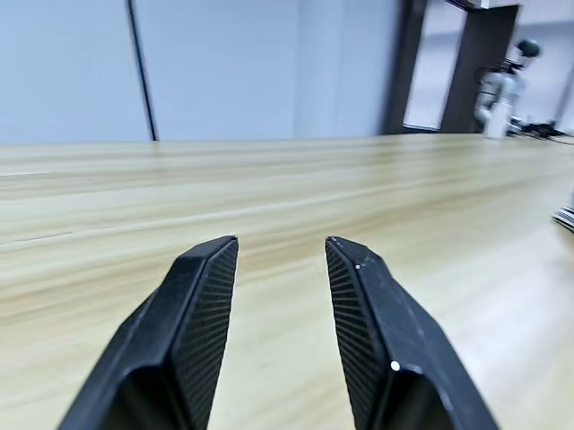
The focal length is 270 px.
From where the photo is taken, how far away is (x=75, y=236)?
265 millimetres

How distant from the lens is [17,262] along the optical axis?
0.22 m

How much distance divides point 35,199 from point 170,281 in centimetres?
40.5

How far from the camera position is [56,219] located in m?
0.29

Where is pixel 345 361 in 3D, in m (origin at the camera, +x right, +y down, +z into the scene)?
(0.016, 0.037, 0.076)

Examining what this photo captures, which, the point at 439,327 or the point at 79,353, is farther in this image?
the point at 79,353

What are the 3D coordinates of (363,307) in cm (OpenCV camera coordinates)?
(1.7, 1.8, 6.1)

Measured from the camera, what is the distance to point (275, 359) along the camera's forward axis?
15.2 centimetres

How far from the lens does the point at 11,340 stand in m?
0.15

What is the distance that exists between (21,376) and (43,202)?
284mm

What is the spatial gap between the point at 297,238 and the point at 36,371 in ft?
0.71

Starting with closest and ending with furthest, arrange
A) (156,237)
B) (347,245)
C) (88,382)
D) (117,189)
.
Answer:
(88,382) < (347,245) < (156,237) < (117,189)

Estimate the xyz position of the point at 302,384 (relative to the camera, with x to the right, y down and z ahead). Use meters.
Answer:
(0.007, 0.080, 0.140)

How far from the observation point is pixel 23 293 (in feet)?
0.62

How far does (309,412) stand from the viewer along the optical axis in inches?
5.02

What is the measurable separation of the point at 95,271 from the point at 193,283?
200 mm

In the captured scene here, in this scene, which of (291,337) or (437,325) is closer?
(437,325)

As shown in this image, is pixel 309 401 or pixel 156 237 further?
pixel 156 237

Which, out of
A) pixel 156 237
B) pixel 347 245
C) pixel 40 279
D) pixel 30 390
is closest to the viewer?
pixel 347 245

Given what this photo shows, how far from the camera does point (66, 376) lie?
13.6 centimetres

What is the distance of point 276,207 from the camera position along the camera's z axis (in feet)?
1.22

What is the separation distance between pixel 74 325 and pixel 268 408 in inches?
5.11

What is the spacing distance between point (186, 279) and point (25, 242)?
283 millimetres
